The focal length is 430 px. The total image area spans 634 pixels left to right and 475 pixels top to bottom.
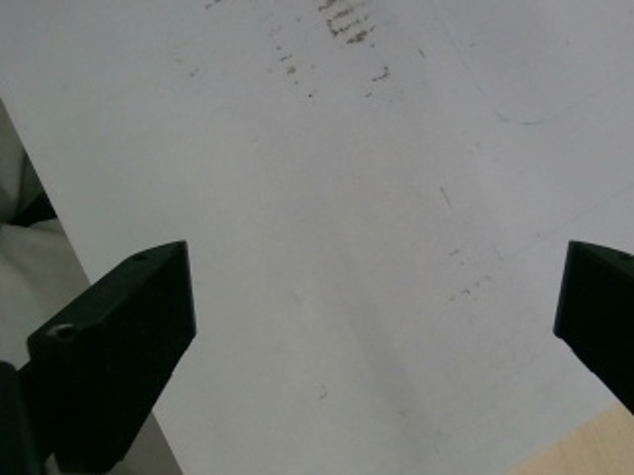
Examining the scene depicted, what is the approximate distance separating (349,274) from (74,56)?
9.49 inches

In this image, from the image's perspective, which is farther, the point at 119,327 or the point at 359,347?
the point at 359,347

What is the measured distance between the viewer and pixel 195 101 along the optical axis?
0.983 feet

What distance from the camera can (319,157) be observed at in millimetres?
297

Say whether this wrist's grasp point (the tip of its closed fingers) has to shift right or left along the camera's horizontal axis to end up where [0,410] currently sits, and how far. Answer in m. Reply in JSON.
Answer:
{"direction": "left", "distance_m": 0.053}

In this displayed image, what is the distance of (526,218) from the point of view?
0.296 meters

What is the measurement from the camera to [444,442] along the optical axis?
0.277m

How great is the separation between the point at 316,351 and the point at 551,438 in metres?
0.168

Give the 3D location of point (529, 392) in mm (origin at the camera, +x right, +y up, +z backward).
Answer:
(143, -105, -282)

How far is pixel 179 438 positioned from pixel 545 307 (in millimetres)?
257

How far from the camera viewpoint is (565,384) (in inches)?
11.16

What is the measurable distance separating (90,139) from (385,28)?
8.67 inches

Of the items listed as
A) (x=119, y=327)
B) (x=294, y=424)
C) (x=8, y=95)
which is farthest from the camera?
(x=8, y=95)

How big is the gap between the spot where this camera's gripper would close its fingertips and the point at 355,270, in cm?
17.8

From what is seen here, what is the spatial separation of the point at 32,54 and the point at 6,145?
17.5 centimetres

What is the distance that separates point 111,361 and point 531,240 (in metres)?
0.291

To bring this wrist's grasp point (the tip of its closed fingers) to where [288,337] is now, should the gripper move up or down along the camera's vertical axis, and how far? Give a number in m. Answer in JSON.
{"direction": "down", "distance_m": 0.059}

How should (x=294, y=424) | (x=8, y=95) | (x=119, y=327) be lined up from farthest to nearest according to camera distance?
(x=8, y=95), (x=294, y=424), (x=119, y=327)

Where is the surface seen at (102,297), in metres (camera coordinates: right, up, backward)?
(-0.036, -0.010, -0.074)

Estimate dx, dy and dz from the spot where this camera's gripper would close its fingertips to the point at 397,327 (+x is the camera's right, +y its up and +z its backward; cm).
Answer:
(4.0, -5.4, -17.3)

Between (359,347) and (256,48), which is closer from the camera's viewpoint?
(359,347)

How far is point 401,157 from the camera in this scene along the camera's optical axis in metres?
0.299

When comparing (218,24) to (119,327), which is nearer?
(119,327)

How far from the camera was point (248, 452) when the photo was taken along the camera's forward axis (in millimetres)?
274

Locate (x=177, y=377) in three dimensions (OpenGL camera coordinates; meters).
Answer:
(-0.089, -0.089, -0.279)

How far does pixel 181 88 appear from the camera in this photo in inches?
11.84

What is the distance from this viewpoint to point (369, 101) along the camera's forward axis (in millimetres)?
303
